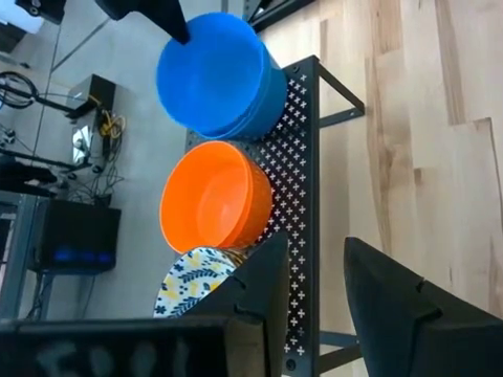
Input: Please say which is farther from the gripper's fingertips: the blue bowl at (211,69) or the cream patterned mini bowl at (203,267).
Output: the blue bowl
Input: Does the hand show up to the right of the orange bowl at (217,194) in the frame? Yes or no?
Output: yes
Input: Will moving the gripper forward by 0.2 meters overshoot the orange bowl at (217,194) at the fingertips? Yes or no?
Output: no
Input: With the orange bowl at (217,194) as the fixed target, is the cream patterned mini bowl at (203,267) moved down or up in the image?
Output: up
